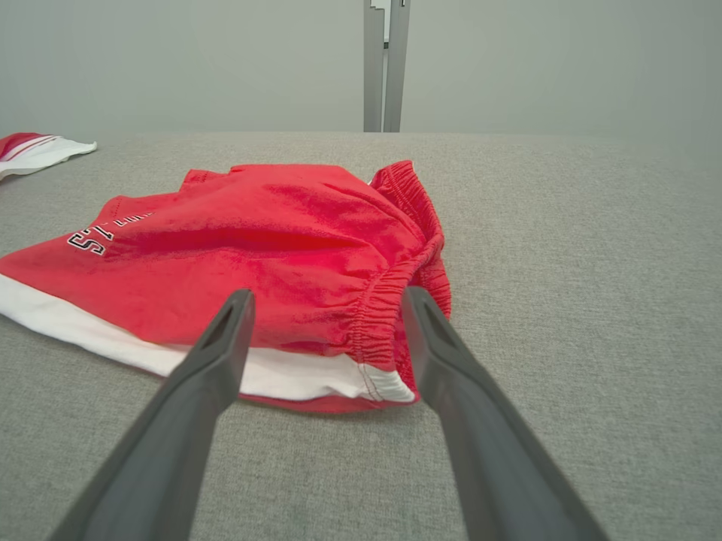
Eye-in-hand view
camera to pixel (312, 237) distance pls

about 23 cm

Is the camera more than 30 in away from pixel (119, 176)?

no

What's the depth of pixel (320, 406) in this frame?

about 18 cm

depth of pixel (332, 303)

about 17 cm

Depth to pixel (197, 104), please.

about 75 cm

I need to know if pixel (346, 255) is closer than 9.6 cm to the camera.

no

